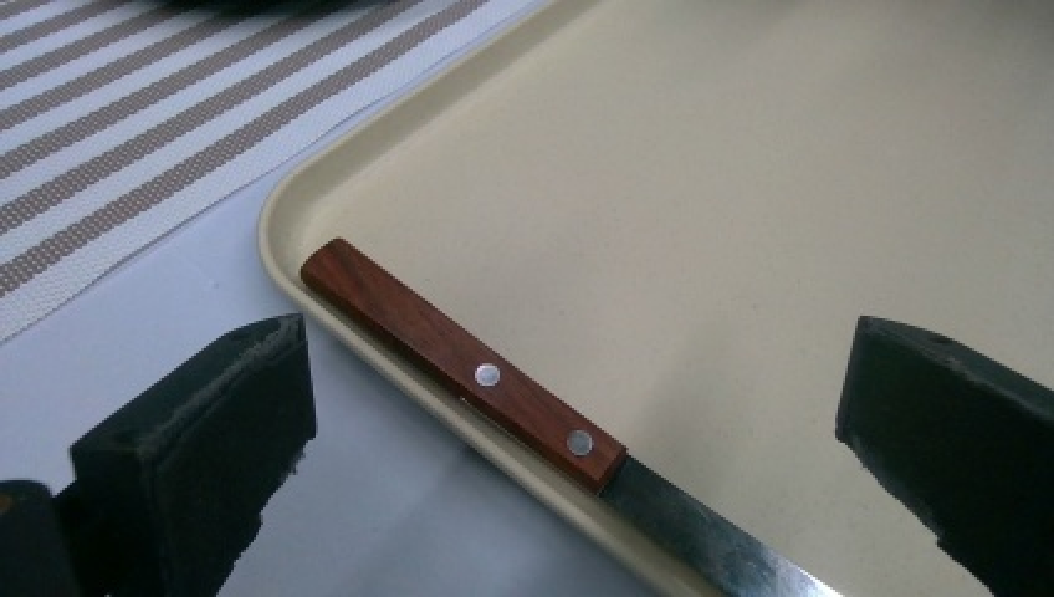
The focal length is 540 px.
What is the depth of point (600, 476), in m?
0.12
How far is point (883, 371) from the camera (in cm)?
7.9
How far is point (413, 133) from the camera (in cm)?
19.1
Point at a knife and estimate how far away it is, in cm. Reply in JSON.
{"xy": [734, 560], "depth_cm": 11.7}
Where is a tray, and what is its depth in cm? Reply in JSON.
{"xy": [689, 180], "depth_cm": 19.1}
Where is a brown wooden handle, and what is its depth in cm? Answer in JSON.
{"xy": [341, 274], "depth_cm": 14.7}
